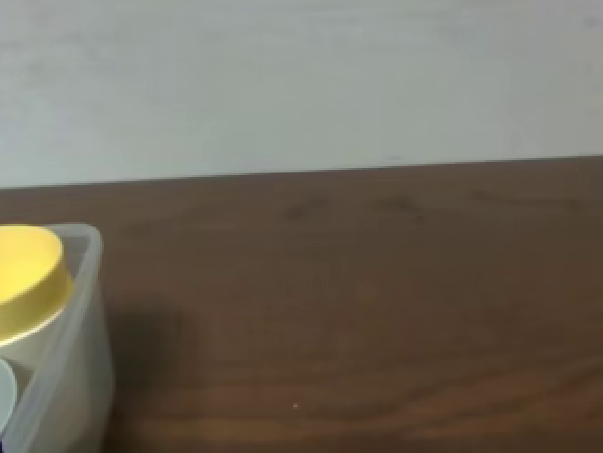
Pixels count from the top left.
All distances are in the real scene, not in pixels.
Question: How far is point (110, 411) to point (555, 272)?
Answer: 31.0 centimeters.

Question: Could you check if point (120, 307) is closer to the camera than 74 centimeters? Answer yes or no.
Answer: Yes.

Question: For this image, determine the depth of point (417, 199).
Answer: 55.5 centimeters.

Question: Need depth of point (135, 199) from the camera.
Answer: 58.6 centimeters.

Question: What's the depth to point (110, 411)?
Answer: 34.3 centimeters.

Question: How far into the scene is point (79, 78), counting from the camera?
Answer: 56.7 centimeters.

Question: How much distance separates the camera from point (0, 27)?
Answer: 54.3 centimeters.

